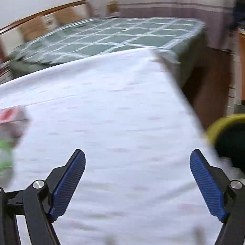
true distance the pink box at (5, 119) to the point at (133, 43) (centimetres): 108
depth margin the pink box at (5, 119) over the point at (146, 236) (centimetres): 12
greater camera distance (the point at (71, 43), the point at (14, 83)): point at (71, 43)
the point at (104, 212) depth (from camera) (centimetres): 16
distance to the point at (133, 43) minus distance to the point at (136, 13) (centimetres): -164
